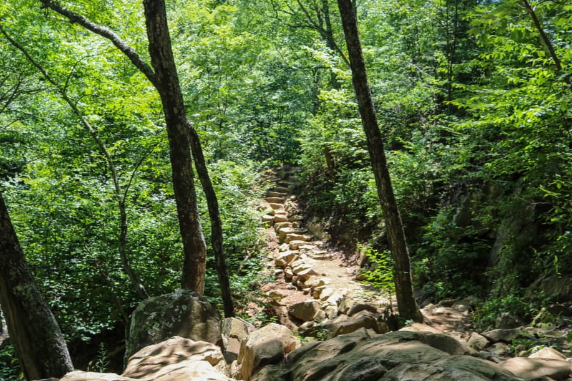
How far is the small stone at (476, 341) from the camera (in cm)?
423.0
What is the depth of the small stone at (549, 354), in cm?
281.6
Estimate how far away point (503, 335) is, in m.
4.250
